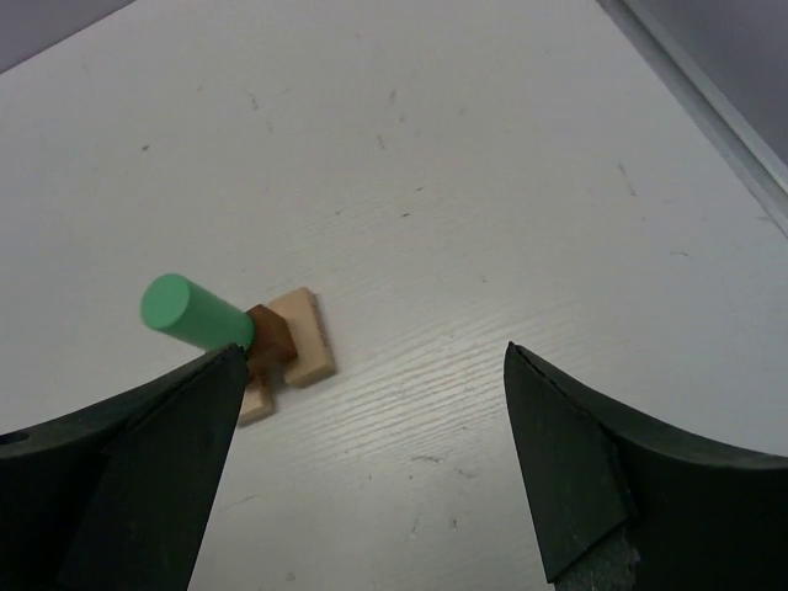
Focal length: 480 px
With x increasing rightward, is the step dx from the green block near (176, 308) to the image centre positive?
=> yes
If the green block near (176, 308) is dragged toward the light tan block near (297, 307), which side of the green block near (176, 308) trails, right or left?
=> left
